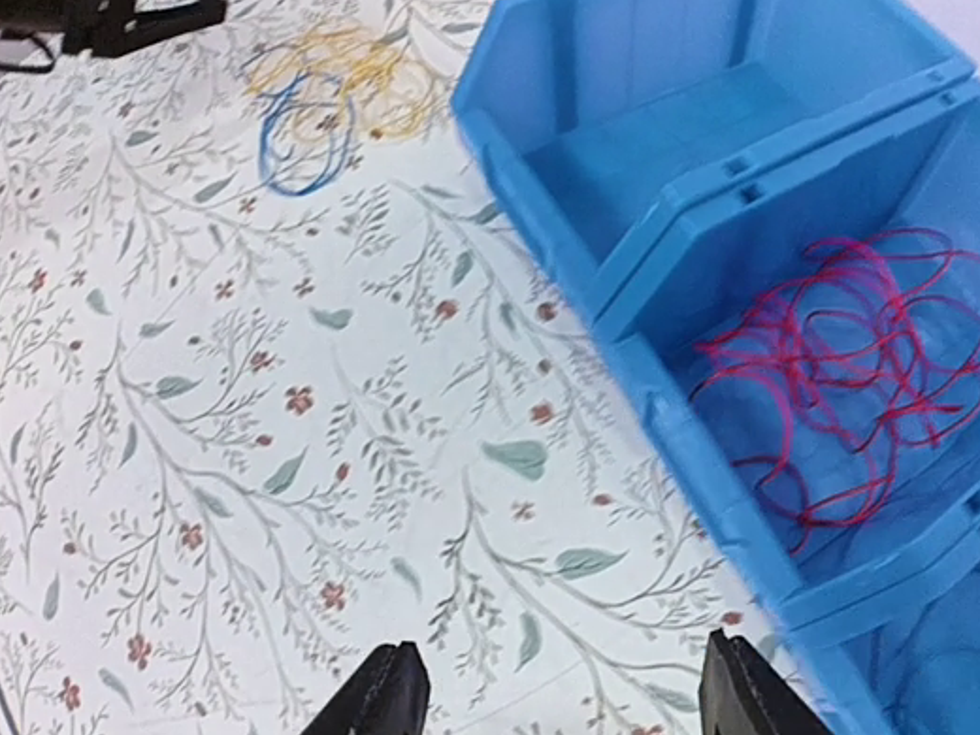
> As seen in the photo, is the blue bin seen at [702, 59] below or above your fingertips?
above
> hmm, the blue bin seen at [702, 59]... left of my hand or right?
right
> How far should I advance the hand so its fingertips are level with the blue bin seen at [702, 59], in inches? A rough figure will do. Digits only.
14
